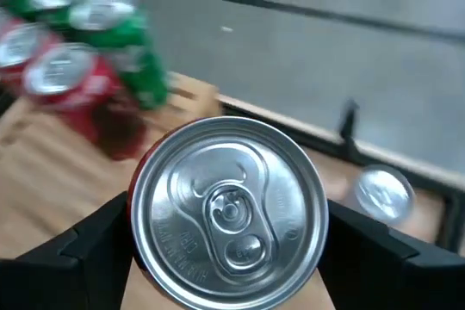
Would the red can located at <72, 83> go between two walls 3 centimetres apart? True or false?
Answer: False.
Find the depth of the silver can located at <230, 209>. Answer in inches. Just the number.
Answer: 2.9
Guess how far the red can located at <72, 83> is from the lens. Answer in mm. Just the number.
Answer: 213
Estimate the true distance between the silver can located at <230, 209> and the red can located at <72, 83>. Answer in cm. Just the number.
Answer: 18.9
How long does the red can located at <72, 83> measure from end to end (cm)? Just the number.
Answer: 12.3
